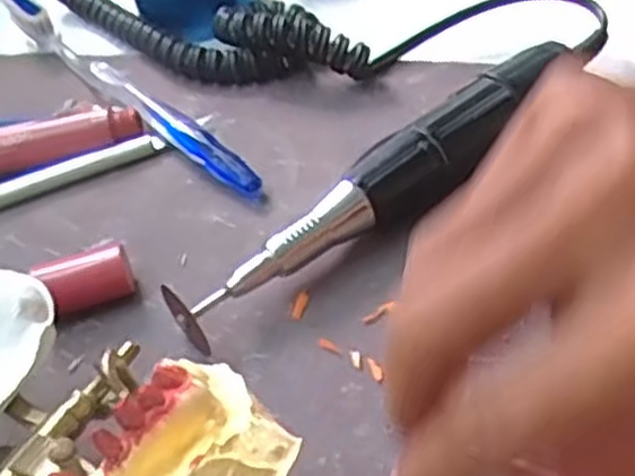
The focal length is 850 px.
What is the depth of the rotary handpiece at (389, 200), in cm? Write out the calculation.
Endpoints: (172, 313), (568, 49)
True size ~ 16.4 cm
Apparent size = sqrt((568 - 172)**2 + (313 - 49)**2) = 476 px
Depth = focal length * true size / apparent size = 850 * 16.4 / 476 = 29.3 cm
